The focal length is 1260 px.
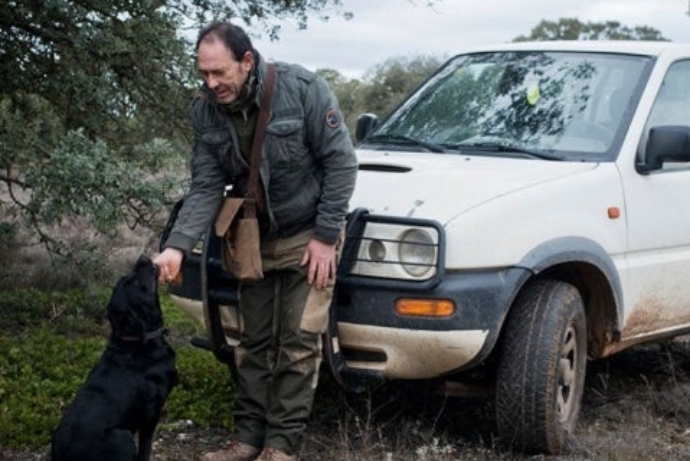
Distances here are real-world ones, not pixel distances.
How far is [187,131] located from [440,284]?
4.69m

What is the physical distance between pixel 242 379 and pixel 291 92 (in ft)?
4.65

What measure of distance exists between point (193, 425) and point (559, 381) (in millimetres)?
1944

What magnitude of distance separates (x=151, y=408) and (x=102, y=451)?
28cm

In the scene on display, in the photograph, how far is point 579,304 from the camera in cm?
606

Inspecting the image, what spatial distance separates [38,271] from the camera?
11.4 m

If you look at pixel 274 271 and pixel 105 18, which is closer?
pixel 274 271

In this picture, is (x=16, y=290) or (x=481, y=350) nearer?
(x=481, y=350)

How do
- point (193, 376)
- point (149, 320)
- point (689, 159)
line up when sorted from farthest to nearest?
point (193, 376) → point (689, 159) → point (149, 320)

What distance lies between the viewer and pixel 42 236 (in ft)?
27.9

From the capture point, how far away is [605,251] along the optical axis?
6.13m

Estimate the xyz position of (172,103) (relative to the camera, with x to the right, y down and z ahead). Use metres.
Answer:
(-1.28, -0.94, 9.36)

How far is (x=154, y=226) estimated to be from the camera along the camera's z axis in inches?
339

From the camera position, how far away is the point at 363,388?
19.2ft

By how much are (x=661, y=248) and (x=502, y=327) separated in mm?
1183

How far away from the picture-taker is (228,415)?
678cm

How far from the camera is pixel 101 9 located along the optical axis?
8544 millimetres

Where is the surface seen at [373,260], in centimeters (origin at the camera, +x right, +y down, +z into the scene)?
(13, 13, 568)

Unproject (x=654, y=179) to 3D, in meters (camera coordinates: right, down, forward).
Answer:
(1.61, -0.27, 6.49)

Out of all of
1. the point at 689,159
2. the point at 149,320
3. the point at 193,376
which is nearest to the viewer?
the point at 149,320

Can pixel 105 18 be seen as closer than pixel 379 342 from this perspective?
No

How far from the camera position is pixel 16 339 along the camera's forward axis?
341 inches

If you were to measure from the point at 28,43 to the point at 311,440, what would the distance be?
12.7 feet
